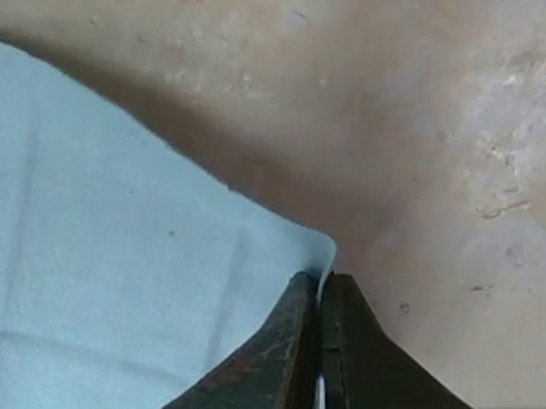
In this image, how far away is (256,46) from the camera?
144mm

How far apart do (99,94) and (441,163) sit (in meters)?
0.07

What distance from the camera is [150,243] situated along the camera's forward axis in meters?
0.16

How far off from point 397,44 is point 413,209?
0.04 meters

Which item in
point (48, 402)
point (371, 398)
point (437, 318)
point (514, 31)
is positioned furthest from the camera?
point (48, 402)

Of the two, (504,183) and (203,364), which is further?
(203,364)

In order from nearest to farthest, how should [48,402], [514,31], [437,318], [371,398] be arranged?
1. [371,398]
2. [514,31]
3. [437,318]
4. [48,402]

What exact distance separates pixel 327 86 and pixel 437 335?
0.06 meters

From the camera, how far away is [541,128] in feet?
0.46

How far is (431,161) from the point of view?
0.483 feet

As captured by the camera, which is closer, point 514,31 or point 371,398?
point 371,398

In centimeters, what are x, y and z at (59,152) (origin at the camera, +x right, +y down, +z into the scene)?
(-4.5, -1.1, 15.8)

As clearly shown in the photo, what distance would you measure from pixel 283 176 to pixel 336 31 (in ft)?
0.11

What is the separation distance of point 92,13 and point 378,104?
0.197 feet

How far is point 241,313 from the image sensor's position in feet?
0.54

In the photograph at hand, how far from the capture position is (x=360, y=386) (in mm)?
87

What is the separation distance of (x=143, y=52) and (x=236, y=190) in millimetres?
34

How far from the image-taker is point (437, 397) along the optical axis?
84mm

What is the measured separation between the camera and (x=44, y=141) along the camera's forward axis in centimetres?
15.7

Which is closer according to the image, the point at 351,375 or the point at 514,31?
the point at 351,375

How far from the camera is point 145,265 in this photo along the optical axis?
166 millimetres

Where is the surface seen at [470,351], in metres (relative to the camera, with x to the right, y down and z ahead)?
(0.046, 0.034, 0.162)

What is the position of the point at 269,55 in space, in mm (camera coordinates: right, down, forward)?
(-1, -30, 144)
